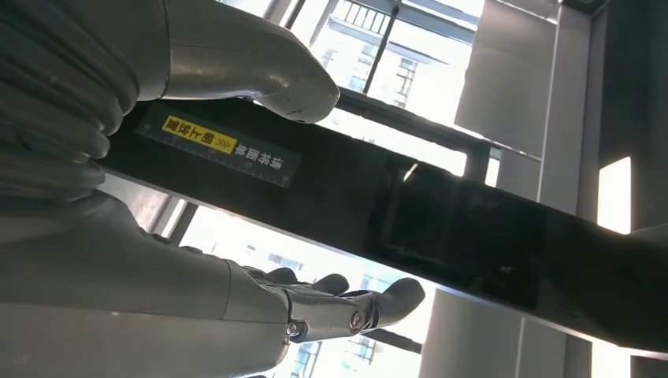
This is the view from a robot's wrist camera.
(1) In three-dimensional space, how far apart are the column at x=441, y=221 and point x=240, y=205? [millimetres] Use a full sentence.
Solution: Measured point to point, the column at x=441, y=221 and point x=240, y=205 are 226 millimetres apart.
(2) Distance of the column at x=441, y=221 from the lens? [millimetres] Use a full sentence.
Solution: The photo places the column at x=441, y=221 at a depth of 379 millimetres.
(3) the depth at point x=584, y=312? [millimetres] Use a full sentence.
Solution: Point x=584, y=312 lies at roughly 353 millimetres from the camera.
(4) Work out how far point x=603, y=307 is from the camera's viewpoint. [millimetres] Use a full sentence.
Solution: Measured from the camera, point x=603, y=307 is 355 millimetres away.
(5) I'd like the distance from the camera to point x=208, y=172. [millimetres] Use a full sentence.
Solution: Seen from the camera, point x=208, y=172 lies at a depth of 393 millimetres.
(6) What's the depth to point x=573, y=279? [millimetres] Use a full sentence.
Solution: Measured from the camera, point x=573, y=279 is 363 millimetres away.
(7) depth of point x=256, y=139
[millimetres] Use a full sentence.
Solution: From the viewpoint of this photo, point x=256, y=139 is 406 millimetres away.
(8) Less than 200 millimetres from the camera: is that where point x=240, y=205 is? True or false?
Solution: false
